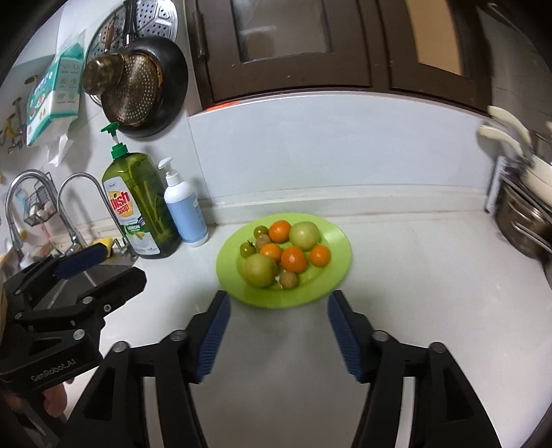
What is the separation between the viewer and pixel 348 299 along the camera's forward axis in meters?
0.272

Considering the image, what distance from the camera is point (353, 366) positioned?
0.069 m

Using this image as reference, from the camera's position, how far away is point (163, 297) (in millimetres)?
314

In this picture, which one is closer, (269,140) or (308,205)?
(269,140)

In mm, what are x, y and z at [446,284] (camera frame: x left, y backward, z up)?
(-262, -252, -74)

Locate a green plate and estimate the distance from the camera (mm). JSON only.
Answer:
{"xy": [331, 279], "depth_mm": 284}

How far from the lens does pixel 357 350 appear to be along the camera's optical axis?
0.071 m

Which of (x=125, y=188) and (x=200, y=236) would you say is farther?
(x=200, y=236)

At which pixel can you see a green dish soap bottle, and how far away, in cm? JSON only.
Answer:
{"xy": [141, 210], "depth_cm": 32.8}

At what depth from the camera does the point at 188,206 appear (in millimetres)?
363

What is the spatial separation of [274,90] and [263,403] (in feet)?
1.665

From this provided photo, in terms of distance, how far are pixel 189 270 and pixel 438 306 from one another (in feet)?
1.361

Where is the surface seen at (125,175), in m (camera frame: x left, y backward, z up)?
(0.265, -0.286, 0.107)

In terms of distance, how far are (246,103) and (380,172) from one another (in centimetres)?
28.9

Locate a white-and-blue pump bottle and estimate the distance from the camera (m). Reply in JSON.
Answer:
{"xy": [185, 214], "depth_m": 0.365}

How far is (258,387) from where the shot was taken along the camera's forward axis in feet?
0.631

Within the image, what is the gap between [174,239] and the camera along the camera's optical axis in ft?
1.334

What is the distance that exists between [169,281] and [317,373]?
11.49 inches

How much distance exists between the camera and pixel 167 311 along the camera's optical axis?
0.292 metres

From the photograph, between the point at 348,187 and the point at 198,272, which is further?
the point at 348,187
